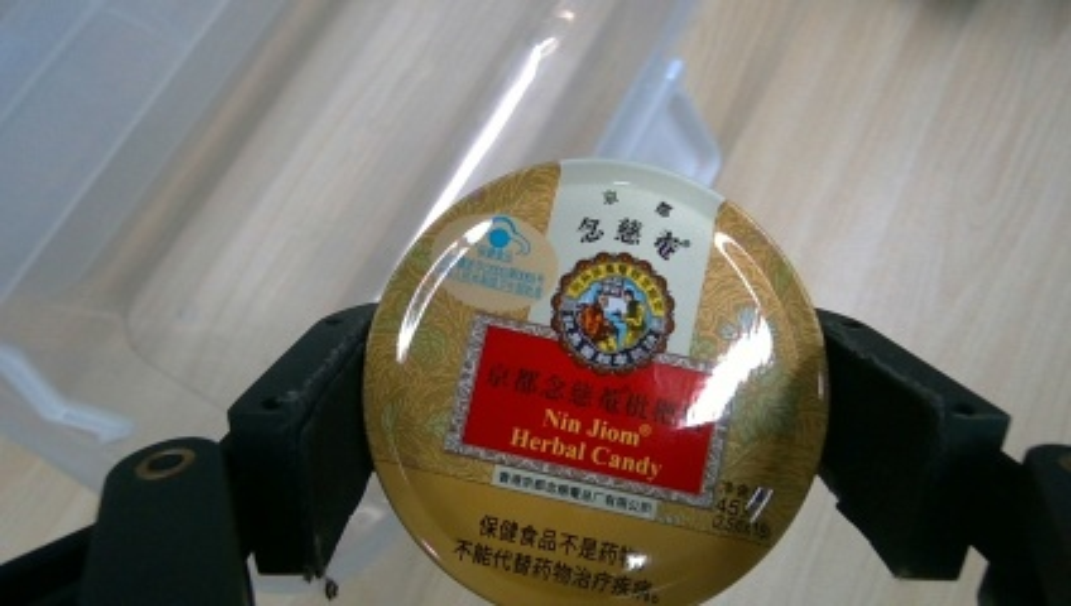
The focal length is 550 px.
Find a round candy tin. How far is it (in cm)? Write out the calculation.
Position in the image: (597, 362)
Opposite edges: (364, 381), (824, 381)
Span in the image = 824 - 364 = 460 px
Physical span: about 6.7 cm
Depth = focal length * physical span / span in the image = 550 * 6.7 / 460 = 8.0 cm
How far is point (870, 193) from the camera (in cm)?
26.5
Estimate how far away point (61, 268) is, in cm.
26.5
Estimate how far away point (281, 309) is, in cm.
25.8
